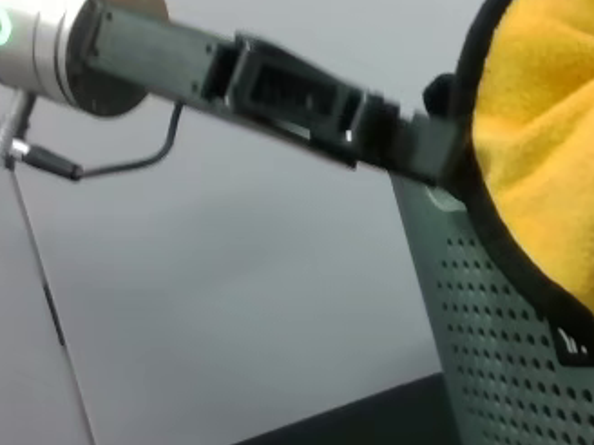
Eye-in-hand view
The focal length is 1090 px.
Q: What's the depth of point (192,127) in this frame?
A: 76.8 cm
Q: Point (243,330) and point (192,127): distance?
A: 14.6 cm
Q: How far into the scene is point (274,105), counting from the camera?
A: 37.2 cm
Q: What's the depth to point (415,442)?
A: 69.3 cm
